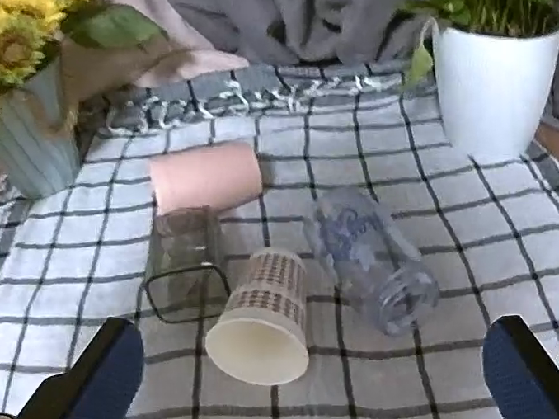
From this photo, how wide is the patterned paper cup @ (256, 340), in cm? 6.1
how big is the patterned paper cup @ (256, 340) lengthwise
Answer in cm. 10.0
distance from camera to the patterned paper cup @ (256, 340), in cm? 33.7
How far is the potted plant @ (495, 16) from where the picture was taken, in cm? 49.1
